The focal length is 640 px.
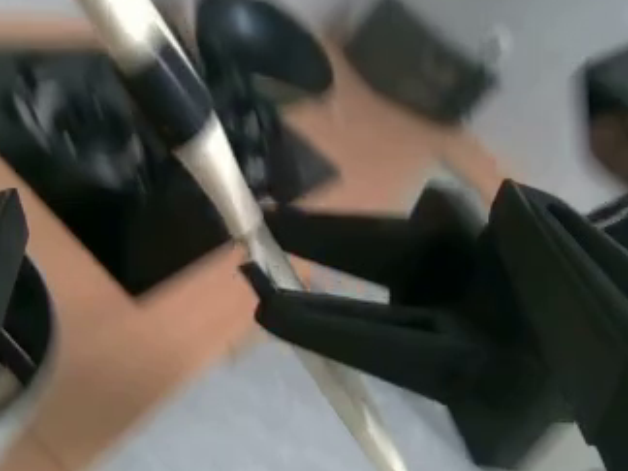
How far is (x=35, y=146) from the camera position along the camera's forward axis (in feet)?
2.282

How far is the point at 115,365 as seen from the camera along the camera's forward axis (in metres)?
0.564

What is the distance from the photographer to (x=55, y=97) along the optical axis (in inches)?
30.48

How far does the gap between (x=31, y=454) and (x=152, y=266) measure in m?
0.292

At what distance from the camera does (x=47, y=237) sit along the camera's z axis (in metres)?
0.605

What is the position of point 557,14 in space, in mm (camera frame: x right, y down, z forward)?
(521, -480, 1456)

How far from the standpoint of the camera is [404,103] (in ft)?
4.714

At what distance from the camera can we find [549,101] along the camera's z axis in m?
1.453

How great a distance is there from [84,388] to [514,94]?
1.246 metres

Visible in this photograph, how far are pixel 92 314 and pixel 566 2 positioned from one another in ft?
4.197

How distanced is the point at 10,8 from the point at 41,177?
0.881 ft

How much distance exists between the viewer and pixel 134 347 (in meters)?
0.600

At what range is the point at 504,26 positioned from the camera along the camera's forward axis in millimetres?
1504

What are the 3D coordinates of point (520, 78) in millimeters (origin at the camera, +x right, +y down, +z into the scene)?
(453, -349, 1486)

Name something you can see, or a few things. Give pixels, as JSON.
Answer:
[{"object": "handle", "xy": [159, 62]}]
